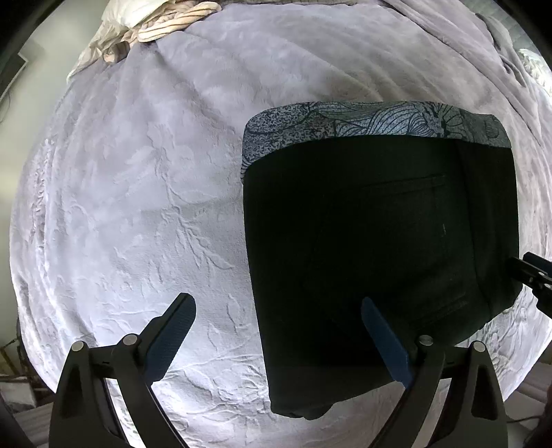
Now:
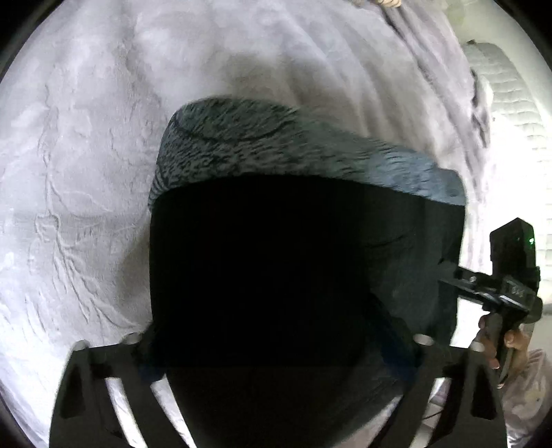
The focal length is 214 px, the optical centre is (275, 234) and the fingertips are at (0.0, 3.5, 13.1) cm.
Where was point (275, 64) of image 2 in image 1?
[300, 84]
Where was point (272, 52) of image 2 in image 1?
[295, 77]
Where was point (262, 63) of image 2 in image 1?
[290, 88]
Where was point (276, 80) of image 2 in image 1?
[302, 95]
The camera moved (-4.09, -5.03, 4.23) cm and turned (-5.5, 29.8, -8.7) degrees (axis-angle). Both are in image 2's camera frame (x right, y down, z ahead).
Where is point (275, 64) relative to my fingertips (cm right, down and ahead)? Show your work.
In image 1: (300, 84)
Lens distortion: too large to triangulate
Estimated depth ≈ 12.1 cm
Right of the camera ≈ 0.0 cm
Down from the camera ≈ -12.7 cm
Offset = (right, down, depth) − fingertips = (0.0, -12.7, 12.1) − (0.0, 3.5, 13.1) = (0.0, -16.2, -1.0) cm
Between the fingers? no
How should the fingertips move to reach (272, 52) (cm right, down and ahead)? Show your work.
In image 1: (295, 77)
Lens distortion: too large to triangulate
Estimated depth ≈ 12.0 cm
Right of the camera ≈ -0.2 cm
Down from the camera ≈ -14.1 cm
Offset = (right, down, depth) − fingertips = (-0.2, -14.1, 12.0) − (0.0, 3.5, 13.1) = (-0.2, -17.6, -1.1) cm
Between the fingers? no
